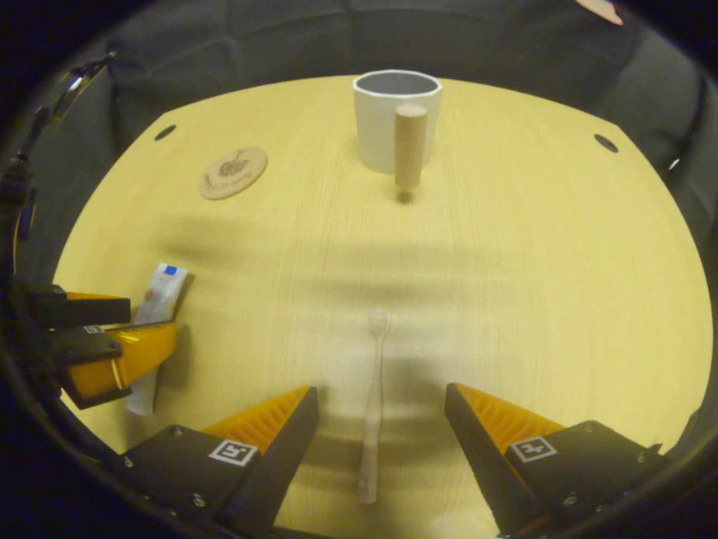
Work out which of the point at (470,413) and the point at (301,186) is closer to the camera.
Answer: the point at (470,413)
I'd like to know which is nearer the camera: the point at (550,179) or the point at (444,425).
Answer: the point at (444,425)
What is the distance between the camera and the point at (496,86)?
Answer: 16.6 inches
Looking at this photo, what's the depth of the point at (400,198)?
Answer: 9.7 inches
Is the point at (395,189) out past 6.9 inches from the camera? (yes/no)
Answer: yes
